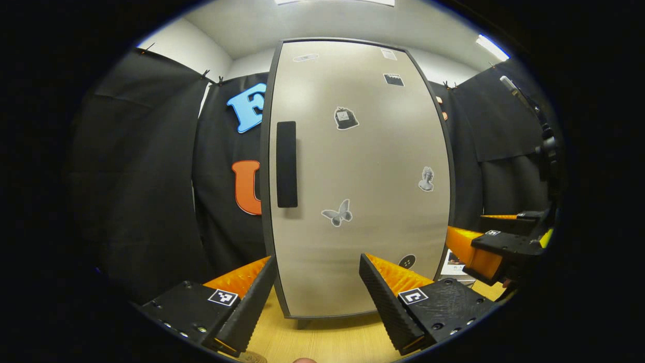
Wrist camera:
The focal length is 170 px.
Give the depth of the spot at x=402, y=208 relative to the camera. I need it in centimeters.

Roughly 25.4 cm.

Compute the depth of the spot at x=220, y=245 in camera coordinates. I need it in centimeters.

Around 70.2 cm.

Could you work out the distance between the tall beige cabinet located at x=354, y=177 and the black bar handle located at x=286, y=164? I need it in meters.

About 0.104 m, straight-line.

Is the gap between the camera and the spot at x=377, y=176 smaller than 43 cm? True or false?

True

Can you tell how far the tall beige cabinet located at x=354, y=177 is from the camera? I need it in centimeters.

It's roughly 25.3 cm from the lens.

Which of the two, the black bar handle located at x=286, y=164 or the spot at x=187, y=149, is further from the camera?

The farther one is the spot at x=187, y=149.

